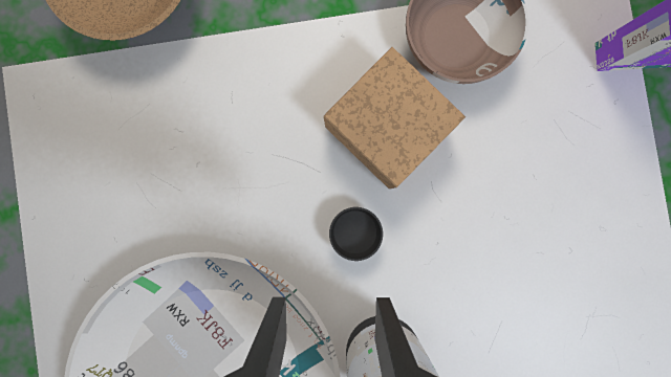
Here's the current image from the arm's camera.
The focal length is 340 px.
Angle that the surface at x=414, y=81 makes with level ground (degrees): 0
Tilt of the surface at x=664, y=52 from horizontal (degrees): 90
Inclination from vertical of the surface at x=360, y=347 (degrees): 0
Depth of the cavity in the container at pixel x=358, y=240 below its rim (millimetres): 12
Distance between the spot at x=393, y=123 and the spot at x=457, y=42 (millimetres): 91
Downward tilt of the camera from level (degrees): 88
